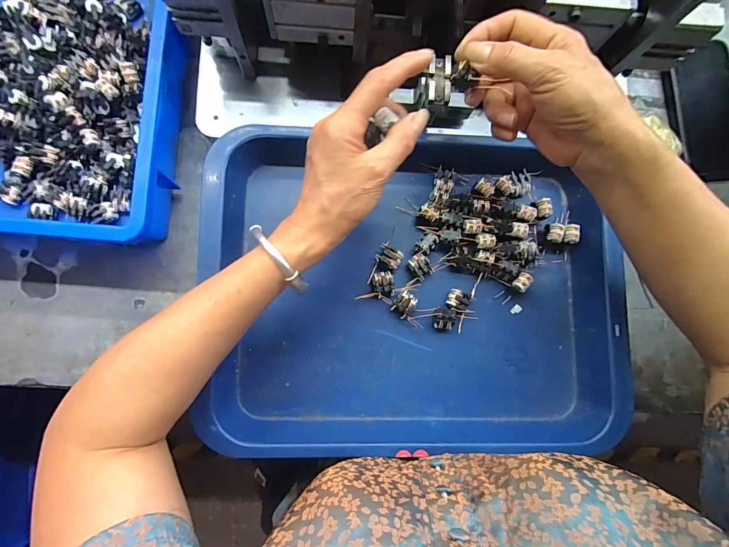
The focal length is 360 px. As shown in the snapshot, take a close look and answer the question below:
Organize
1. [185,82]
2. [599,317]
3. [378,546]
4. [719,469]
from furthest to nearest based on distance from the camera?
[185,82]
[599,317]
[719,469]
[378,546]

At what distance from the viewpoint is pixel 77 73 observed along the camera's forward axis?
344 millimetres

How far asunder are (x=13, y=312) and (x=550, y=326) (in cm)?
54.8

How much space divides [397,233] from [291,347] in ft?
0.506

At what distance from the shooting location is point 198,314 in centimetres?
23.2

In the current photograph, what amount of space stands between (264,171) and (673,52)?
37.9cm

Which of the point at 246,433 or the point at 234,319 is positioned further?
the point at 246,433

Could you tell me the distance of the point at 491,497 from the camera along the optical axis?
219 millimetres

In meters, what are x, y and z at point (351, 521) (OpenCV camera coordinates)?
(-0.007, 0.143, 0.200)

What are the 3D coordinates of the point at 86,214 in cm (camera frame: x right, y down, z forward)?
(-28.0, -5.9, 36.0)

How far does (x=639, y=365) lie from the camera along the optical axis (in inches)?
15.57

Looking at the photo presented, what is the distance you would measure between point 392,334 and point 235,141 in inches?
9.03

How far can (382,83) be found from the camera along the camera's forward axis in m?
0.230

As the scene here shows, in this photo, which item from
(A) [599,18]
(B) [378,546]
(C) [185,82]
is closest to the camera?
(B) [378,546]

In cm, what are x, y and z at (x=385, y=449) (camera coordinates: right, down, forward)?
(1.8, 15.3, 30.3)

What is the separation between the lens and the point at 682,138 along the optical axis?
43.3cm

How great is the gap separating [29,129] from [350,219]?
34.5 cm

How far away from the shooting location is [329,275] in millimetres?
355

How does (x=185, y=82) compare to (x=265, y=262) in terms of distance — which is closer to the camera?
(x=265, y=262)

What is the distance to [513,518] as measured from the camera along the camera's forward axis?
202mm

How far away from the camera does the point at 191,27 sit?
0.994 ft

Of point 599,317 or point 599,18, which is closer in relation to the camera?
point 599,18

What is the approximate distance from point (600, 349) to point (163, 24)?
494 millimetres
